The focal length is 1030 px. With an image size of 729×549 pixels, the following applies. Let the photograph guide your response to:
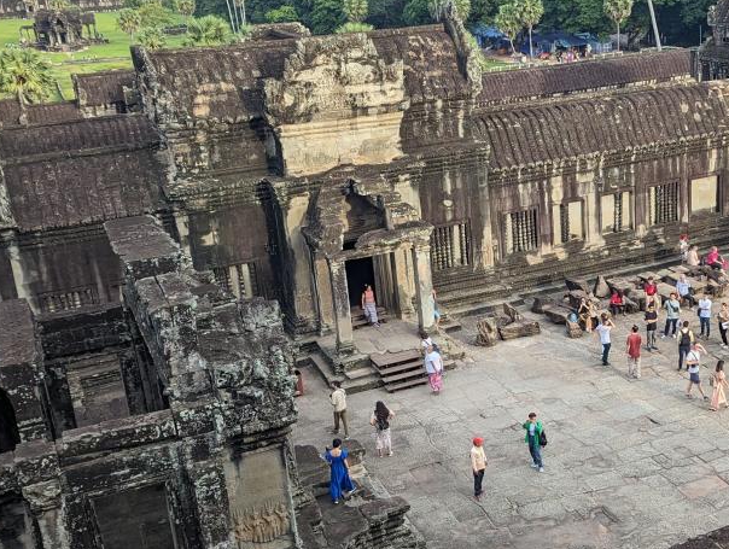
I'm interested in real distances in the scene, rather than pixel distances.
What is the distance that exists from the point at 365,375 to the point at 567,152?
873 centimetres

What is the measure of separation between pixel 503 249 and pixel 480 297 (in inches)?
58.0

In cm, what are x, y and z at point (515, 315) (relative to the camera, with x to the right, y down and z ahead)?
(380, 103, 2550)

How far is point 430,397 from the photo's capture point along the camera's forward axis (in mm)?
22200

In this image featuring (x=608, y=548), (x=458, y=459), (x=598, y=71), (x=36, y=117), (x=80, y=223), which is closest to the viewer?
(x=608, y=548)

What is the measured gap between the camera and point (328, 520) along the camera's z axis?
16135 mm

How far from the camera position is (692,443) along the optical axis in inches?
740

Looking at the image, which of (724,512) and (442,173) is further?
(442,173)

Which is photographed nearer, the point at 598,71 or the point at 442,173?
the point at 442,173

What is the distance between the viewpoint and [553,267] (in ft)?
90.9

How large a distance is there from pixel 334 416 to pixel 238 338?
7633 millimetres

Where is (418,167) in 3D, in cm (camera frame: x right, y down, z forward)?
(133, -259, 2499)

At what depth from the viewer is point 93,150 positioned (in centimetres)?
2392

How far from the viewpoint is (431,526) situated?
56.0ft

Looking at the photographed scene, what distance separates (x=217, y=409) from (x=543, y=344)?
13226mm

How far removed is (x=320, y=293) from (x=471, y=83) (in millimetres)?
6351

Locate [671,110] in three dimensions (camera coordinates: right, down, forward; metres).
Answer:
(8.72, -4.68, 28.49)

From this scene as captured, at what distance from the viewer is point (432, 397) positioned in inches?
873

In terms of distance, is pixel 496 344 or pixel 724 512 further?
pixel 496 344

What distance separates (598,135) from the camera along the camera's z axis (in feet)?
90.1

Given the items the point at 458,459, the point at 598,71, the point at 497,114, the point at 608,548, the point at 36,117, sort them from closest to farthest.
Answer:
the point at 608,548
the point at 458,459
the point at 497,114
the point at 36,117
the point at 598,71

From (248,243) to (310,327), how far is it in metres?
2.44

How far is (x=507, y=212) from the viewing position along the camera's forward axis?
1058 inches
